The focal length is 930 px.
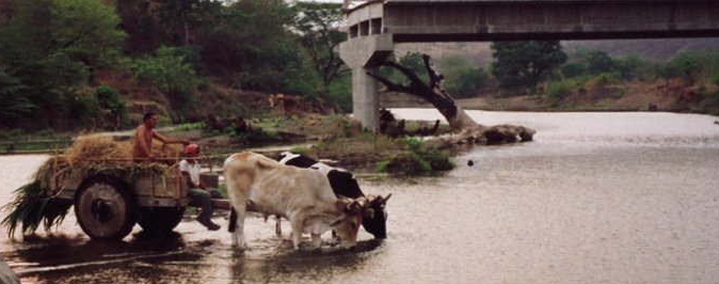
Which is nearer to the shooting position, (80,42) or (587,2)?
(587,2)

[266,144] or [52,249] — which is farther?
[266,144]

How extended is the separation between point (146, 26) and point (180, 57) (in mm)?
11240

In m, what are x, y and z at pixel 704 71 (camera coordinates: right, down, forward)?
(28.59, -5.88, 76.37)

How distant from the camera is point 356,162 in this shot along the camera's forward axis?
2887 centimetres

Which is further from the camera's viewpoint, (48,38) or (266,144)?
(48,38)

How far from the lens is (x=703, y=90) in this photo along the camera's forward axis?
72.2 meters

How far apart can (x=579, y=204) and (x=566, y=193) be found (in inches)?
71.0

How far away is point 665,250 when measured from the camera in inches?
543

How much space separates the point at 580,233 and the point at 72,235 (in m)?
8.75

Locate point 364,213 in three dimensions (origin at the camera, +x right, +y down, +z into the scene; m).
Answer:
(0.07, 1.10, 14.31)

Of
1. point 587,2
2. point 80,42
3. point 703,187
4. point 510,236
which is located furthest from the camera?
point 80,42

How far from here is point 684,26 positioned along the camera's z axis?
3852 cm

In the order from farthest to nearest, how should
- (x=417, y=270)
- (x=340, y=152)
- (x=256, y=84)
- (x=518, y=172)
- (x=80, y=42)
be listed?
(x=256, y=84), (x=80, y=42), (x=340, y=152), (x=518, y=172), (x=417, y=270)

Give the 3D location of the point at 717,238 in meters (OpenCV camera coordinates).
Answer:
(5.67, 1.53, 14.63)

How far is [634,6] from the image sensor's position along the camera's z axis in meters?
38.5

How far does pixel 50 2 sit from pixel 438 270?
49.4m

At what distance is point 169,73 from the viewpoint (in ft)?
189

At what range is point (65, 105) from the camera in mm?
48565

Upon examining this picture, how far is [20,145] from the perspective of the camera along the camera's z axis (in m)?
40.0

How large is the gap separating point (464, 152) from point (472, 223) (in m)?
18.0

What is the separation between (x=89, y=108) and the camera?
161 ft

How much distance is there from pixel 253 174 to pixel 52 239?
163 inches
